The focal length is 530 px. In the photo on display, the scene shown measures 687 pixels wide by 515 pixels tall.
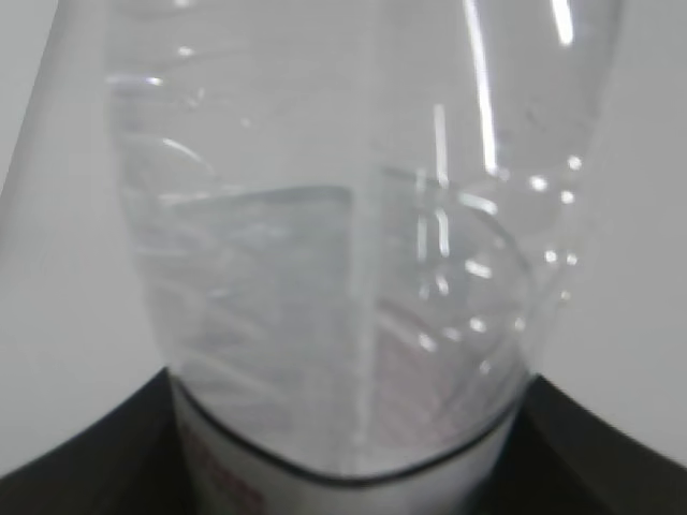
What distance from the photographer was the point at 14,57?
432 mm

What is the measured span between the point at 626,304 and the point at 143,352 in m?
0.360

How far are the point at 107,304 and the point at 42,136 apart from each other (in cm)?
14.8

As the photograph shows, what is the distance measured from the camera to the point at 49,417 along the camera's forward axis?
40.4cm

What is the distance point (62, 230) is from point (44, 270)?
0.035m

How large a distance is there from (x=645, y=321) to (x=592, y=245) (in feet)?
0.205

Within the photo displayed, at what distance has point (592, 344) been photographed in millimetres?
370

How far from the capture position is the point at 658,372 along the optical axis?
35.3cm

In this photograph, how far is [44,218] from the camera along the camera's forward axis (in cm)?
42.9

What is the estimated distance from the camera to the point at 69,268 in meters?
0.428

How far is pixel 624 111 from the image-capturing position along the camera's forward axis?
1.353 feet

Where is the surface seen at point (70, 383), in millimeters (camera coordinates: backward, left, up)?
(-412, 214, -113)

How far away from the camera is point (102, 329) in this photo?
1.384 ft

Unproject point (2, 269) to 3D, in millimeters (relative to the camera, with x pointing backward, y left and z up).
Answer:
(-421, 272, -25)

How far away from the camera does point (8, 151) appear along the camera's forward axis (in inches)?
16.60

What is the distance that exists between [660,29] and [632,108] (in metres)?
0.073

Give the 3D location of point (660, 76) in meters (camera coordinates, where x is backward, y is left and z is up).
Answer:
(-0.412, -0.244, 0.125)

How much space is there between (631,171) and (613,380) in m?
0.155
